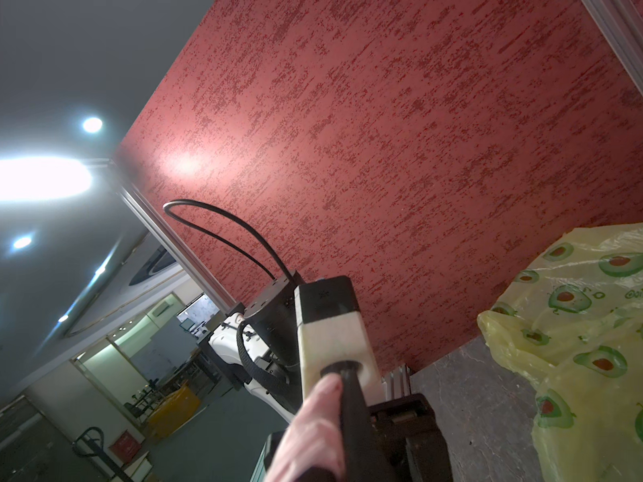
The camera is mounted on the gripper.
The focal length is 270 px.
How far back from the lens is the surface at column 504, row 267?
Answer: 24.3 inches
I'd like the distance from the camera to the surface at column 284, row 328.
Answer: 8.6 inches
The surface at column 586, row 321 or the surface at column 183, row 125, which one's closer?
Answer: The surface at column 586, row 321
